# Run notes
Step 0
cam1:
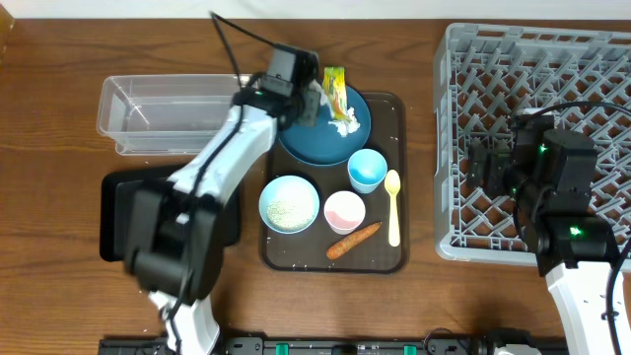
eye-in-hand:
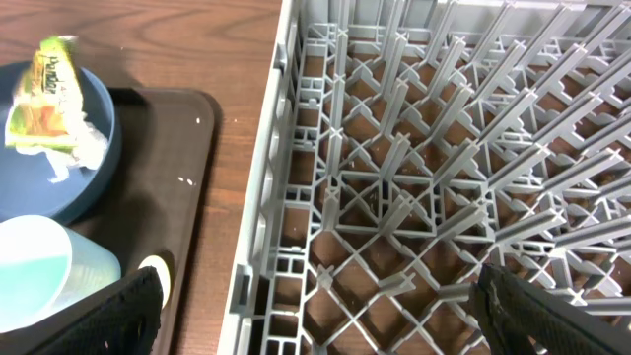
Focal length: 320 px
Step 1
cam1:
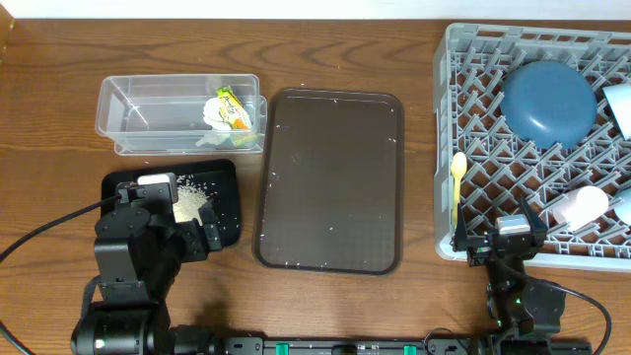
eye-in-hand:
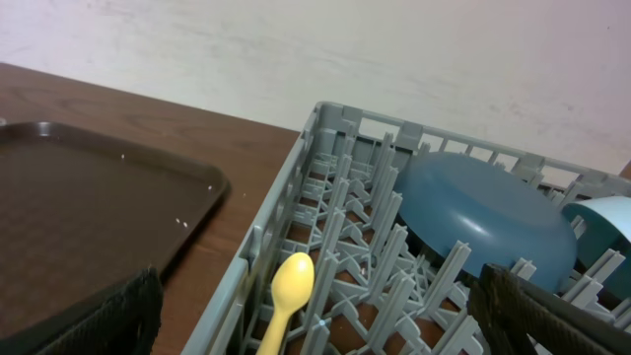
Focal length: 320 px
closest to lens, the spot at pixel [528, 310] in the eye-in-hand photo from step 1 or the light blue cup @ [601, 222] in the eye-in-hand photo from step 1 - The spot at pixel [528, 310] in the eye-in-hand photo from step 1
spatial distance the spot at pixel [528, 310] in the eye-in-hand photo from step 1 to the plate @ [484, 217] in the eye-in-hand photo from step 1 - 24.5 centimeters
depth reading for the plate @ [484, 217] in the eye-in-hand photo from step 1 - 29.0 centimeters
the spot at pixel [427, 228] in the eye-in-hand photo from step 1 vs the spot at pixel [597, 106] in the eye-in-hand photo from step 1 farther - The spot at pixel [597, 106] in the eye-in-hand photo from step 1
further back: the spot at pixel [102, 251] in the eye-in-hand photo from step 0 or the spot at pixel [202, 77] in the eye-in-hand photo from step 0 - The spot at pixel [202, 77] in the eye-in-hand photo from step 0
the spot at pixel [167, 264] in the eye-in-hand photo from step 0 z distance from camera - 30.0 centimeters
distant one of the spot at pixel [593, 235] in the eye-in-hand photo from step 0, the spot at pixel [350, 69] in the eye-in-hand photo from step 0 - The spot at pixel [350, 69] in the eye-in-hand photo from step 0
